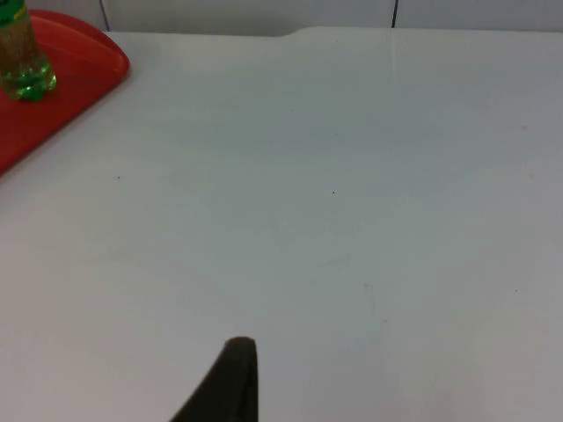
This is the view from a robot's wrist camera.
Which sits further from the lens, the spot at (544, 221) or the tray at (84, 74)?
tray at (84, 74)
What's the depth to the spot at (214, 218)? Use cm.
50.9
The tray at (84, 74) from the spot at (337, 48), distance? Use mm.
318
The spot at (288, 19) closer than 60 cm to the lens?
nope
